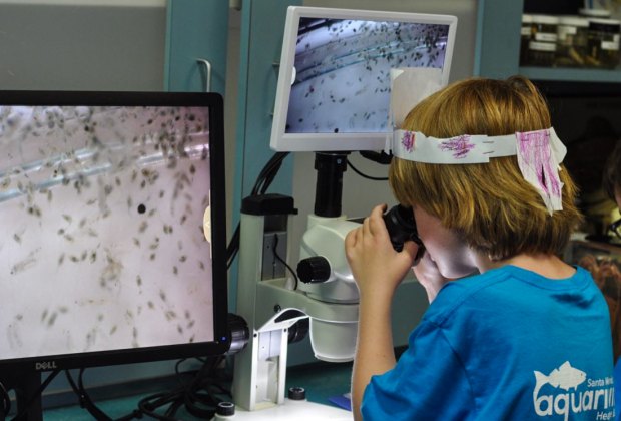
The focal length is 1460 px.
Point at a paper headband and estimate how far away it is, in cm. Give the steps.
Pixel: (475, 146)
Opposite edges: (391, 106), (561, 182)
Size in the image = √((561 - 391)² + (182 - 106)²) = 186 px
True size ≈ 19.4 cm
Depth = focal length × true size / size in the image = 1460 × 19.4 / 186 = 152.3 cm
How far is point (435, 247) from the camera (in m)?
1.557
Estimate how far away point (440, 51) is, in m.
1.877
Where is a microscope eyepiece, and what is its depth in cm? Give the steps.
Pixel: (401, 227)
Opposite edges: (395, 205), (403, 247)
Size in the image = √((403 - 395)² + (247 - 205)²) = 43 px
True size ≈ 4.6 cm
Depth = focal length × true size / size in the image = 1460 × 4.6 / 43 = 156.2 cm
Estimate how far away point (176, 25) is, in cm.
187.9
